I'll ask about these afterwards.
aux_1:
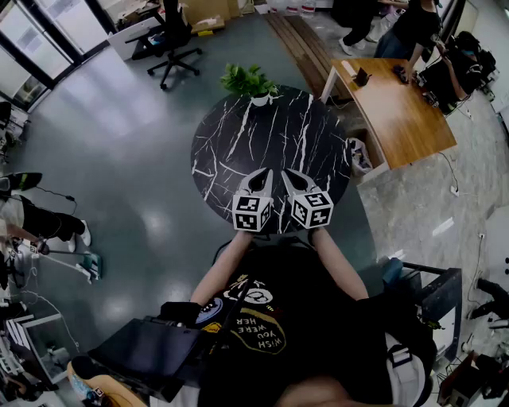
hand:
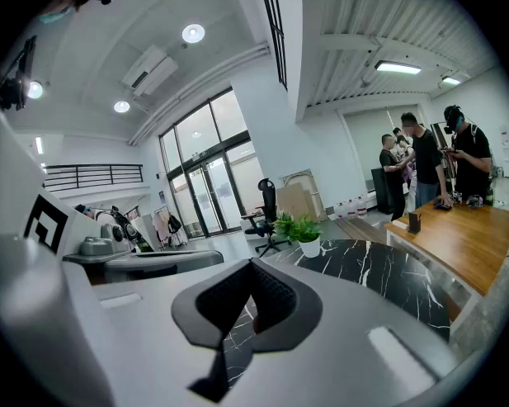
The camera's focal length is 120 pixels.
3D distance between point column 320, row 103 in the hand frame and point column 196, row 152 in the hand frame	3.78 metres
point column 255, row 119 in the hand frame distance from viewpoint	2.82 metres
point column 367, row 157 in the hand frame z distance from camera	2.37 metres
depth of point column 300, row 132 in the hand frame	2.63 metres
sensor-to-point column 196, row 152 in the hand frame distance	3.63 metres
